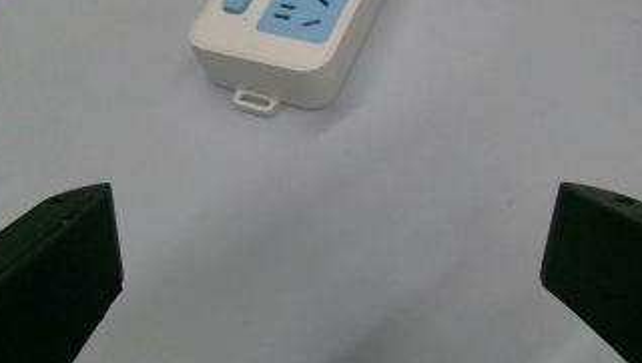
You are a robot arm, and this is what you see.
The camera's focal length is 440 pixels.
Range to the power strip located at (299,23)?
About 190 mm
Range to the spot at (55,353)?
About 67 mm
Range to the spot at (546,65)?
About 199 mm
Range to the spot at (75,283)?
About 73 mm
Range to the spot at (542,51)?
About 203 mm
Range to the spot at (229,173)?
About 193 mm
